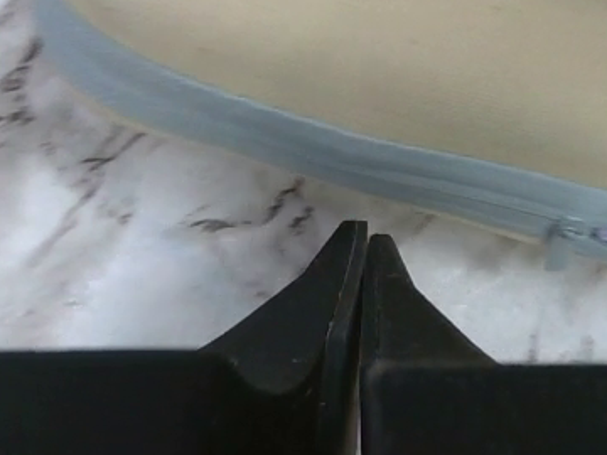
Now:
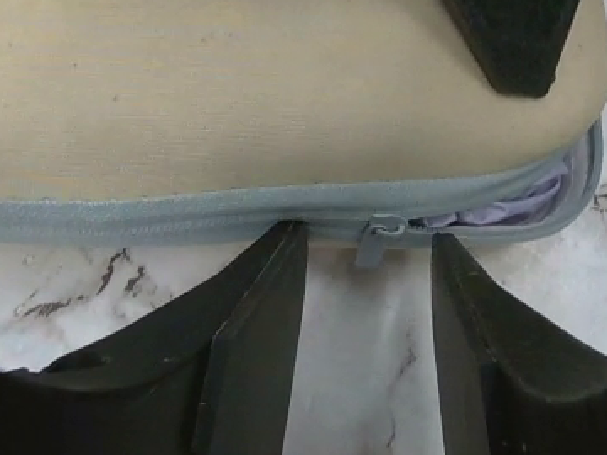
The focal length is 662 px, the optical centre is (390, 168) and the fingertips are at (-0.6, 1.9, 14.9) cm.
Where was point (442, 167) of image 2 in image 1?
out of view
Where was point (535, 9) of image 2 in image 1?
out of view
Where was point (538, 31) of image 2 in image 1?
out of view
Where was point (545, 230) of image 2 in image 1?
out of view
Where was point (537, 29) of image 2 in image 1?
out of view
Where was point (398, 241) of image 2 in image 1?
[576, 246]
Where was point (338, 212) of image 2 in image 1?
[540, 204]
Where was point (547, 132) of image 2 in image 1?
out of view
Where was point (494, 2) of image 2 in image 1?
out of view
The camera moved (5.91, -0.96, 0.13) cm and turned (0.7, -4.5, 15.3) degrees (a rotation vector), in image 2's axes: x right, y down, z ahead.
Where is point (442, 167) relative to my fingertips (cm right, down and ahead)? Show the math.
Same point in image 1: out of view, so can't triangulate
Estimated depth ≈ 14.1 cm
Right of the camera = (x - centre x) · depth / focal length = (442 - 390) · 14.1 / 662 = 1.1 cm
Down from the camera = (y - centre y) · depth / focal length = (167 - 168) · 14.1 / 662 = 0.0 cm
Offset = (right, down, depth) - fingertips = (1.1, 0.0, 14.1) - (-0.6, 1.9, 14.9) = (1.7, -1.9, -0.8) cm
Between the fingers? no
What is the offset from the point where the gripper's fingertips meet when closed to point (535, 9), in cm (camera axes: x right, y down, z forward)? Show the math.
Same point in image 1: out of view, so can't triangulate
Estimated depth ≈ 13.3 cm
Right of the camera = (x - centre x) · depth / focal length = (535 - 390) · 13.3 / 662 = 2.9 cm
Down from the camera = (y - centre y) · depth / focal length = (9 - 168) · 13.3 / 662 = -3.2 cm
Offset = (right, down, depth) - fingertips = (2.9, -3.2, 13.3) - (-0.6, 1.9, 14.9) = (3.5, -5.1, -1.6) cm
Between the fingers? no
